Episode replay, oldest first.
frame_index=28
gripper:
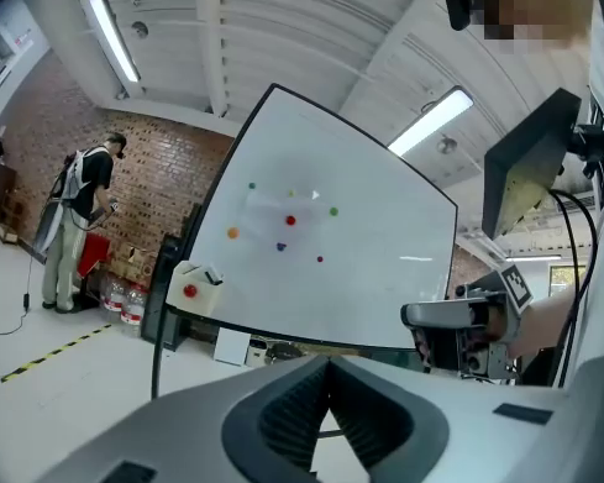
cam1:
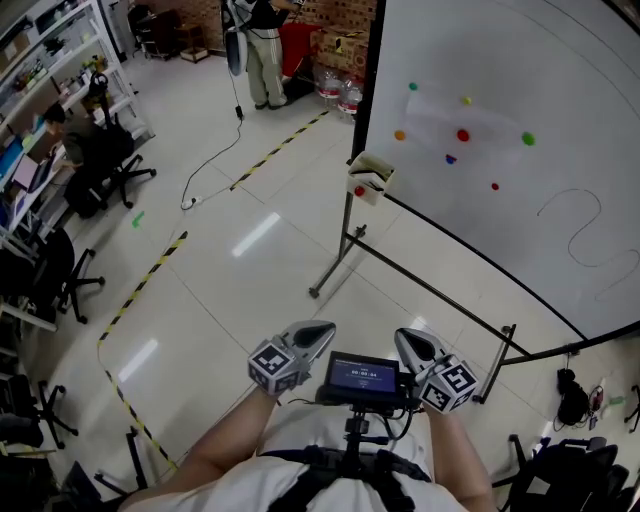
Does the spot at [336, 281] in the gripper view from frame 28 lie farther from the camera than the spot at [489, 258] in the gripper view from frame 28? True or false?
false
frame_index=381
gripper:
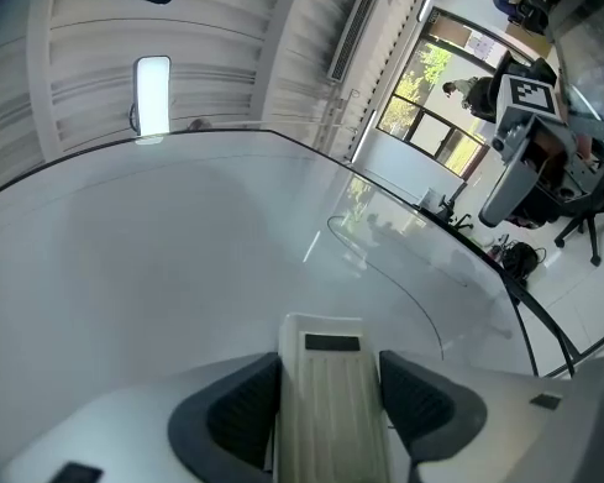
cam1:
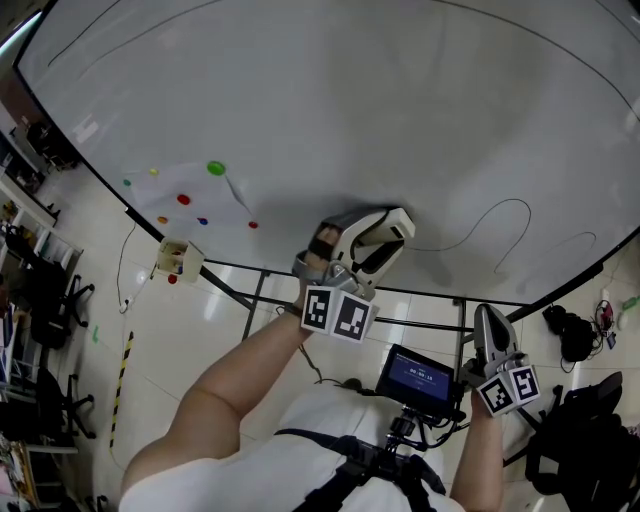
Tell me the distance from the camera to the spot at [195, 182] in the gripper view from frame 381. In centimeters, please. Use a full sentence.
Relative to the camera, the spot at [195, 182] in the gripper view from frame 381 sits at a depth of 27.6 cm.
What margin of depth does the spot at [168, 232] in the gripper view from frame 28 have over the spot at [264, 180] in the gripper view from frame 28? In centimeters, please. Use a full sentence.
The additional distance from the camera to the spot at [168, 232] in the gripper view from frame 28, beyond the spot at [264, 180] in the gripper view from frame 28, is 134.2 cm.
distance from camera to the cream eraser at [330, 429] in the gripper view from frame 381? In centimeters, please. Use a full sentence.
In camera coordinates, the cream eraser at [330, 429] in the gripper view from frame 381 has a depth of 5.7 cm.
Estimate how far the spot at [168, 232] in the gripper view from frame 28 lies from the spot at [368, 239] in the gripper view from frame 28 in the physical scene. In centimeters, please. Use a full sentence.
The actual distance between the spot at [368, 239] in the gripper view from frame 28 and the spot at [168, 232] in the gripper view from frame 28 is close to 219.3 cm.
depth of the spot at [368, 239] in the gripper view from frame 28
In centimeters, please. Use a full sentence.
The distance from the camera to the spot at [368, 239] in the gripper view from frame 28 is 74.8 cm.
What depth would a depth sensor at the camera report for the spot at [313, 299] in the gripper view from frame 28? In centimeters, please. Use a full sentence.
The camera's distance to the spot at [313, 299] in the gripper view from frame 28 comes out to 63.7 cm.
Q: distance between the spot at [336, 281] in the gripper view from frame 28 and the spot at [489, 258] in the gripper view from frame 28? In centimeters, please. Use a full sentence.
The straight-line distance between the spot at [336, 281] in the gripper view from frame 28 and the spot at [489, 258] in the gripper view from frame 28 is 559.3 cm.
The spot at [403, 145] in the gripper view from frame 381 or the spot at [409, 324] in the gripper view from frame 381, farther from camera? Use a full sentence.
Between the spot at [403, 145] in the gripper view from frame 381 and the spot at [409, 324] in the gripper view from frame 381, the object deeper in the scene is the spot at [403, 145] in the gripper view from frame 381.
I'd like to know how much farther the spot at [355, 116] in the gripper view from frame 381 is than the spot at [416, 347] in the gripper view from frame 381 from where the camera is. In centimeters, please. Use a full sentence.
The difference in camera distance, the spot at [355, 116] in the gripper view from frame 381 minus the spot at [416, 347] in the gripper view from frame 381, is 377.2 cm.
